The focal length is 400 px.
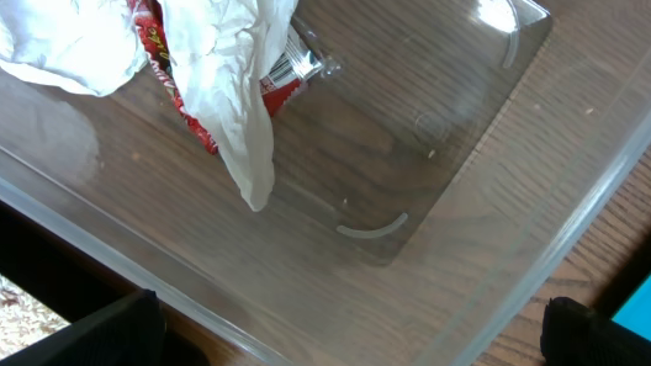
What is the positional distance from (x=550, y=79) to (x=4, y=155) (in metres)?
0.306

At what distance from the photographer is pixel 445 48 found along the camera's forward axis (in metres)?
0.199

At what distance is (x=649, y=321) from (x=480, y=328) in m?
0.093

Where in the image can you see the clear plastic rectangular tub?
(599, 133)

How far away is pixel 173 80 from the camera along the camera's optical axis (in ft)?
0.580

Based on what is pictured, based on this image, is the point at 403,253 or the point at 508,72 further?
the point at 403,253

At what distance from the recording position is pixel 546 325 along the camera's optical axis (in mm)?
92

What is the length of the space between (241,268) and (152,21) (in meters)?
0.135

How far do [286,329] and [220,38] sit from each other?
164 millimetres

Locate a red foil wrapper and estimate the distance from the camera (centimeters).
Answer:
[162,65], 17.8 centimeters

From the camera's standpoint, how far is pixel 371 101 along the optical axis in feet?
0.684

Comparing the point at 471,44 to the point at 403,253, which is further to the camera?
the point at 403,253

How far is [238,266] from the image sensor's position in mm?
236

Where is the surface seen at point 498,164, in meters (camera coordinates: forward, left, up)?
(0.206, -0.092, 0.010)

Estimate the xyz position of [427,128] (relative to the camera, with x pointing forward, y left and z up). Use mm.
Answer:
(207, -54, 29)

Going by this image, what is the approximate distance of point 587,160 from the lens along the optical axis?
20.0 cm

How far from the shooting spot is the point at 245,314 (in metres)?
0.241

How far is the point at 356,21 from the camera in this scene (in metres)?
0.202

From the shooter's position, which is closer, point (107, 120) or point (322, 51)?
point (322, 51)
